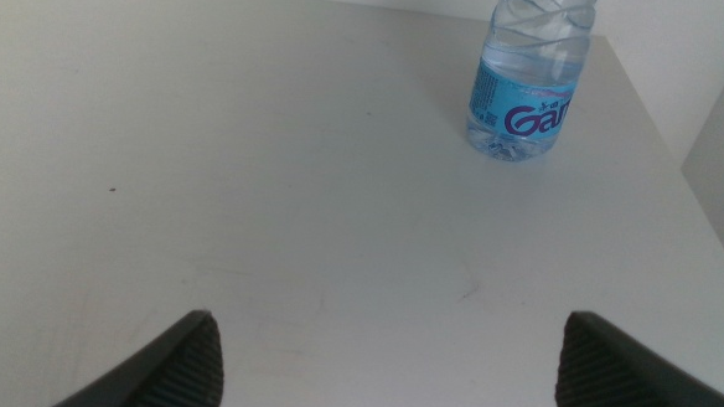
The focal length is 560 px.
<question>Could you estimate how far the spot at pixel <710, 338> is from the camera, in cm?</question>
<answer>29.7 cm</answer>
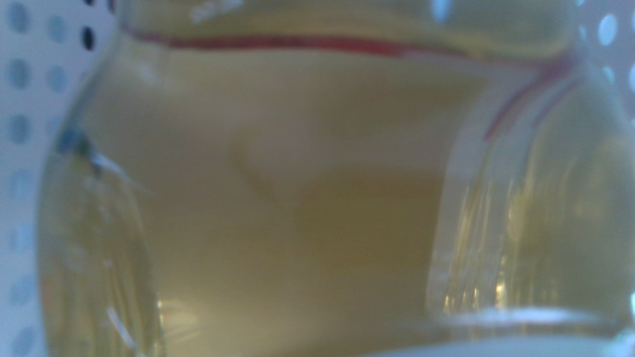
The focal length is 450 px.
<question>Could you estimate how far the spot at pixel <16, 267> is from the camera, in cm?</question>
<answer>19.9 cm</answer>
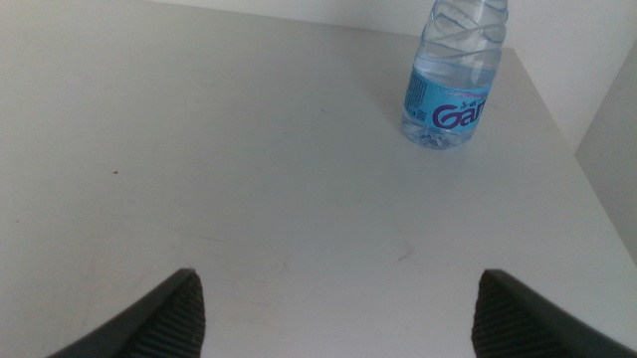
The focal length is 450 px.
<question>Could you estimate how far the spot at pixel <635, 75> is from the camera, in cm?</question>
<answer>54.6 cm</answer>
